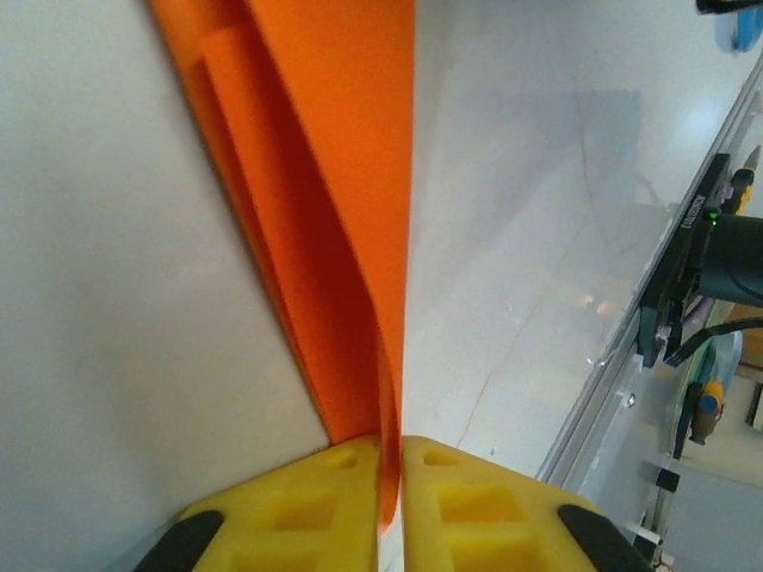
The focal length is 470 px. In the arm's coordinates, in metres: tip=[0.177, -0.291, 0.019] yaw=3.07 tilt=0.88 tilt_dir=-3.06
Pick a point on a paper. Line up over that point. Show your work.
Paper: pixel (345, 191)
Where the gripper would land: (368, 447)
Gap right in the image ≈ -0.013 m
Gap up in the image ≈ 0.055 m
Image right, in the arm's axes = (cos(yaw), sin(yaw)) = (cos(3.07), sin(3.07)) = (-0.997, 0.072)
Image up, in the arm's axes = (-sin(yaw), cos(yaw)) = (-0.072, -0.997)
Move = gap right × image right + gap up × image up = -0.013 × (-0.997, 0.072) + 0.055 × (-0.072, -0.997) = (0.009, -0.056) m
New position = tip + move = (0.177, -0.291) + (0.009, -0.056) = (0.186, -0.347) m
Length of the move = √(0.009² + (-0.056)²) = 0.057 m
Lined up before the move (within 0.02 m)? 0.057 ≥ 0.02, so no
